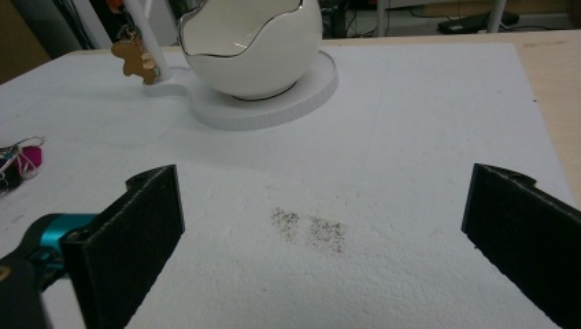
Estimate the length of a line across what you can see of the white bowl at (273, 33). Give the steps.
True size ≈ 12.4 cm
Edges: (182, 50), (318, 50)
Apparent size = 318 - 182 = 136 px
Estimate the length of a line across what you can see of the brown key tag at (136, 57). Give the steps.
True size ≈ 3.1 cm
Edges: (124, 66), (145, 52)
Apparent size = √((145 - 124)² + (66 - 52)²) = 25 px
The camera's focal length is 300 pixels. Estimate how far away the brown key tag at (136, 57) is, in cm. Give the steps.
Depth = focal length × true size / apparent size = 300 × 3.1 / 25 = 37.2 cm
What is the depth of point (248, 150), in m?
0.259
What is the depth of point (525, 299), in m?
0.136
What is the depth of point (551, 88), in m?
0.280
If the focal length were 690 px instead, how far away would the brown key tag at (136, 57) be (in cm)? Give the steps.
Depth = focal length × true size / apparent size = 690 × 3.1 / 25 = 85.6 cm
